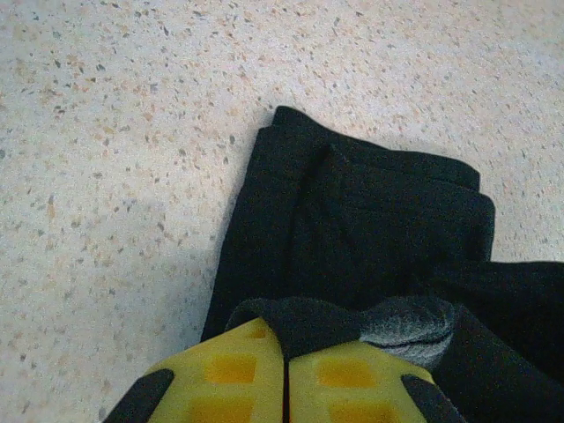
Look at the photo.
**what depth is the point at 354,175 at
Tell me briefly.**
200 mm, roughly.

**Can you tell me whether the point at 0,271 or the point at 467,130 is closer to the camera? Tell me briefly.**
The point at 0,271, I think.

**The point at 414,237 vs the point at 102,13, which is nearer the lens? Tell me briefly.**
The point at 102,13.

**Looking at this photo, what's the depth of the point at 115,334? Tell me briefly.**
Approximately 155 mm.

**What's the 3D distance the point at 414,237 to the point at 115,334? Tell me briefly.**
I get 174 mm.

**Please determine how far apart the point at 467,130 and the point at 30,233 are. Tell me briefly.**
About 275 mm, straight-line.

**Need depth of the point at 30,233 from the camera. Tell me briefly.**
143 mm from the camera.

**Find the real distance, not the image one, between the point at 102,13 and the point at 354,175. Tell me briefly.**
Straight line: 150 mm.

